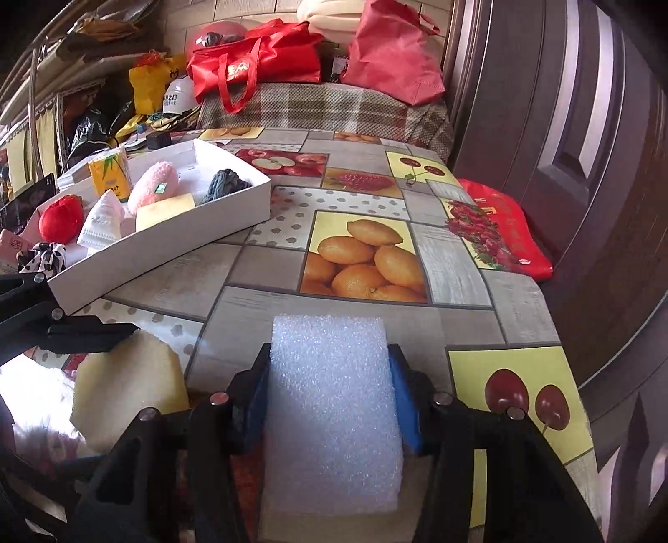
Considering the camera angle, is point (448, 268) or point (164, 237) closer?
point (164, 237)

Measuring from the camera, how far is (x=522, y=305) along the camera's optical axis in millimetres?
183

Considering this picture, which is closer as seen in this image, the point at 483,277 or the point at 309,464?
the point at 309,464

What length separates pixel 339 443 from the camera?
3.15 inches

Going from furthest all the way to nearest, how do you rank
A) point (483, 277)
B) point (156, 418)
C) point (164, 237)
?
point (483, 277) > point (164, 237) > point (156, 418)

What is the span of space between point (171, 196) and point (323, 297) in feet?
0.604

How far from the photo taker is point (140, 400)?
7.7cm

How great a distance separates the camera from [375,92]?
51.0 centimetres

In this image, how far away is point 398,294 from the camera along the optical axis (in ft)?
0.614

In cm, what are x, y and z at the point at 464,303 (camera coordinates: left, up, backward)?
(-10.5, -1.6, -18.4)

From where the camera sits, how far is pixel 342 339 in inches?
4.37

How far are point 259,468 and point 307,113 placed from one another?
2.397ft

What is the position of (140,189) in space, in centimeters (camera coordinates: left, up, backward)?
(18.9, 9.3, -19.1)

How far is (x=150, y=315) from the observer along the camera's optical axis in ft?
0.485

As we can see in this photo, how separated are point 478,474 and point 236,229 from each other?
10.08 inches

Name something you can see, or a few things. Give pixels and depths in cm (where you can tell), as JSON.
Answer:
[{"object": "black-and-white scrunchie", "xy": [42, 257]}, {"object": "white tray", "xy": [167, 247], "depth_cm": 17.5}, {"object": "grey-blue yarn knot", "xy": [226, 182], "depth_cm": 21.8}, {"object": "white cloth", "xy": [100, 224]}, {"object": "brown door", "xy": [584, 125]}, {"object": "white foam block", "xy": [330, 409], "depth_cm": 8.9}]

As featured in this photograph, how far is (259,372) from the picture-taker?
9.3 centimetres

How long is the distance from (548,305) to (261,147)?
0.654 metres
